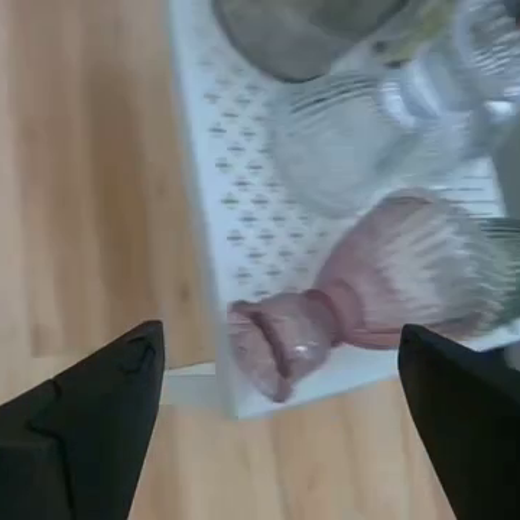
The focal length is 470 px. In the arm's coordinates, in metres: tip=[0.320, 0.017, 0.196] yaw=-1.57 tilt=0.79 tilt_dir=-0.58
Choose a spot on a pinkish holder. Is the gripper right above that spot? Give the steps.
Pinkish holder: at (397, 282)
Spot straight below the gripper: (90, 373)
Gap right in the image ≈ 0.063 m
Gap up in the image ≈ 0.026 m
Image right, in the arm's axes = (cos(yaw), sin(yaw)) = (cos(-1.57), sin(-1.57)) = (0.001, -1.000)
Image up, in the arm's axes = (-sin(yaw), cos(yaw)) = (1.000, 0.001)
Move = gap right * image right + gap up * image up = 0.063 * (0.001, -1.000) + 0.026 * (1.000, 0.001) = (0.026, -0.063) m
Goal = tip + move = (0.320, 0.017) + (0.026, -0.063) = (0.346, -0.046) m
Distance to move = sqrt(0.026^2 + (-0.063)^2) = 0.068 m
Lined up (within 0.02 m)? 0.068 >= 0.02, so no
